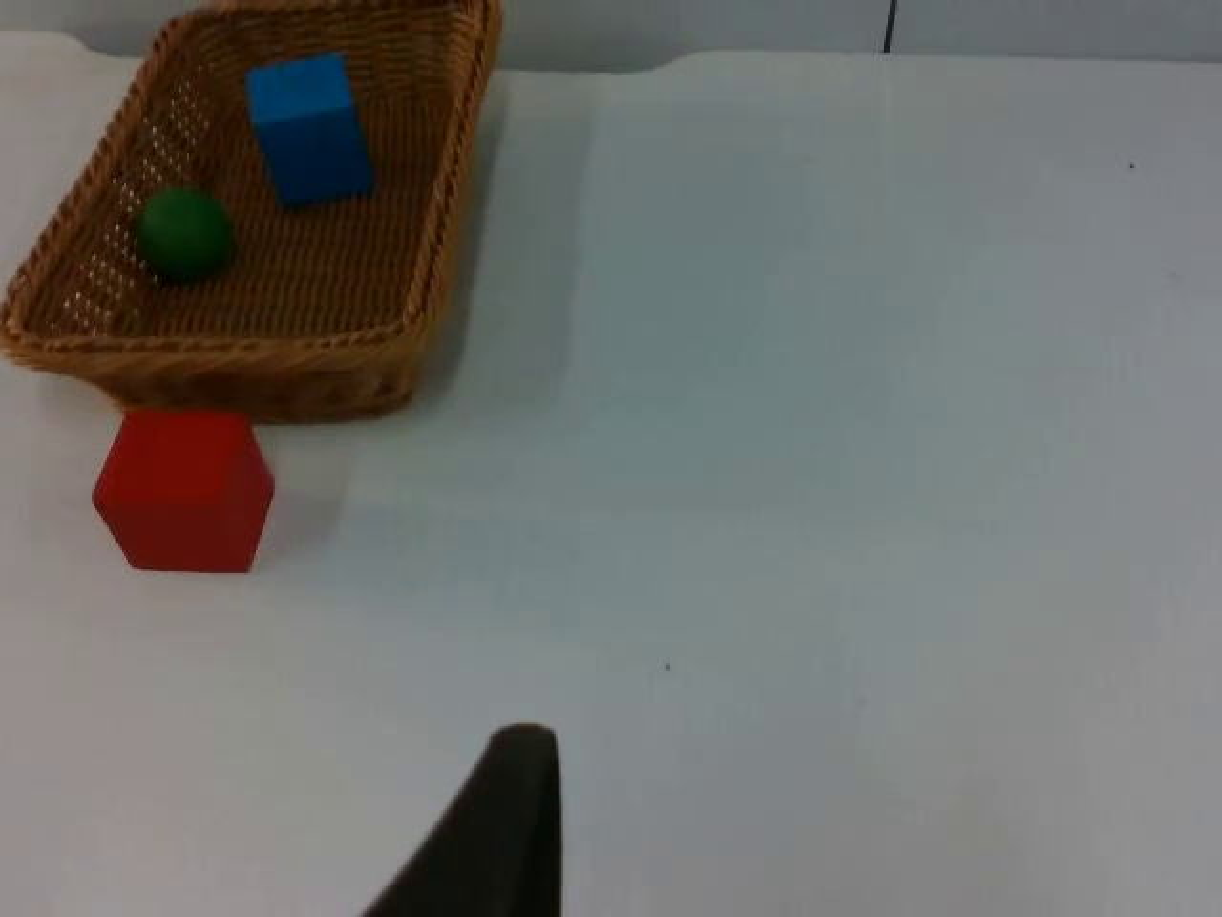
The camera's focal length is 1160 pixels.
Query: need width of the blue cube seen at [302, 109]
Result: Approximately 1.9 inches.
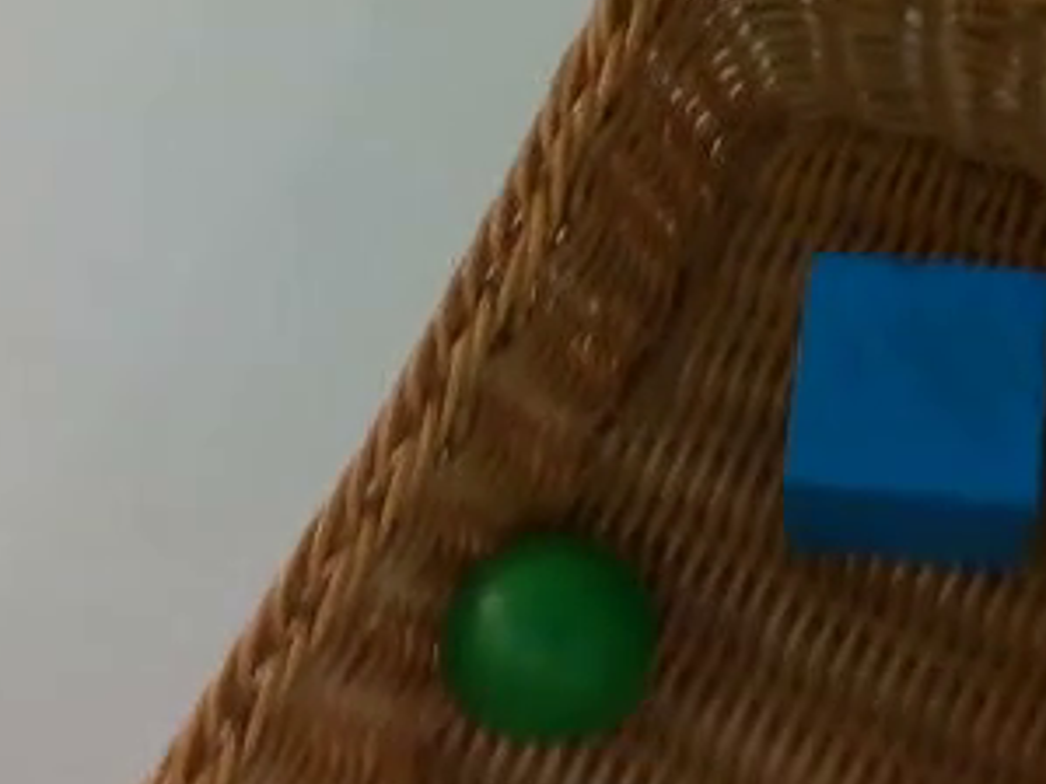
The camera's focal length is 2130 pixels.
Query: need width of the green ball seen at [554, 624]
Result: Approximately 1.7 inches.
